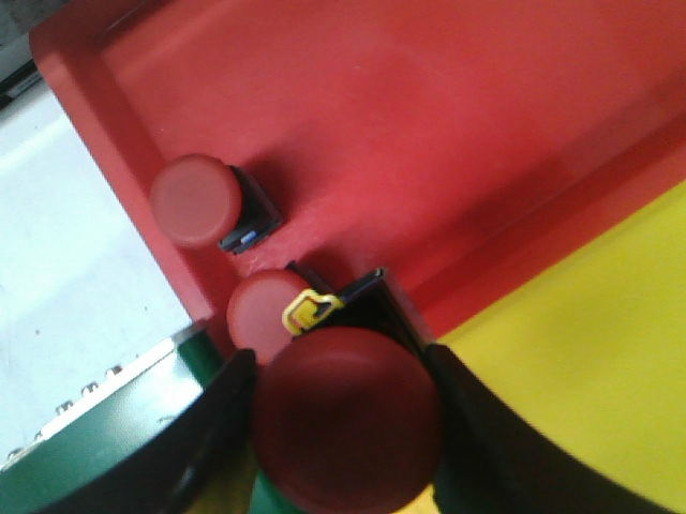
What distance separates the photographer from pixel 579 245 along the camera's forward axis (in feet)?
0.802

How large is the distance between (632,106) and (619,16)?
4.7 centimetres

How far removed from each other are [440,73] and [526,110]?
0.049 metres

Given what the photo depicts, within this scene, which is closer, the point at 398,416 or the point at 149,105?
the point at 398,416

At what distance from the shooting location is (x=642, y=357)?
0.269 meters

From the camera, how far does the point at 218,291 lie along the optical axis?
0.272 metres

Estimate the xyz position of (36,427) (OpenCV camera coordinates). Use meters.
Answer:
(-0.173, 0.105, 0.305)

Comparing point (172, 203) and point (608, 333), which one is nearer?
point (172, 203)

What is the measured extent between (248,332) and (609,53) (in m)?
0.228

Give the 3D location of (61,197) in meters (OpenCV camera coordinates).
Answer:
(-0.161, -0.027, 0.309)

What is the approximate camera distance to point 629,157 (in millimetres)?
263

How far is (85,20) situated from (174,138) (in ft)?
0.237

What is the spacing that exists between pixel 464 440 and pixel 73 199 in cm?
28.9

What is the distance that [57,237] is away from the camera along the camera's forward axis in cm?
30.8

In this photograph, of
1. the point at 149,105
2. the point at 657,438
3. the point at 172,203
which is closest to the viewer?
the point at 172,203

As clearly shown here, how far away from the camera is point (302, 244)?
0.951 feet

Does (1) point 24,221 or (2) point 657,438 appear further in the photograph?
(1) point 24,221

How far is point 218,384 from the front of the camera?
0.311 feet

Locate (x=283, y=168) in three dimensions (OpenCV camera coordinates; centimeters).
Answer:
(-3.1, -4.2, 29.2)

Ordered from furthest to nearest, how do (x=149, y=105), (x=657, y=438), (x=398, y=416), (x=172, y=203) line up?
(x=149, y=105), (x=657, y=438), (x=172, y=203), (x=398, y=416)

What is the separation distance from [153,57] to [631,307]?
0.291 metres

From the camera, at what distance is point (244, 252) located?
29.3 cm

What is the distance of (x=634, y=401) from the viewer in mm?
269
